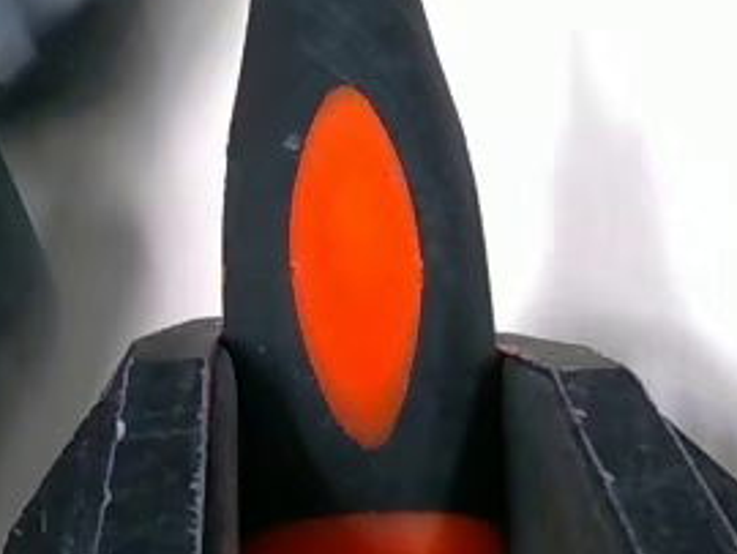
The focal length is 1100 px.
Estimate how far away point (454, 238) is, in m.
0.09
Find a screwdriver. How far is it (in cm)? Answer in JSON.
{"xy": [361, 347], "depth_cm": 8.9}
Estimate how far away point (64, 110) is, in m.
0.20
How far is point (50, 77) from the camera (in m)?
0.20
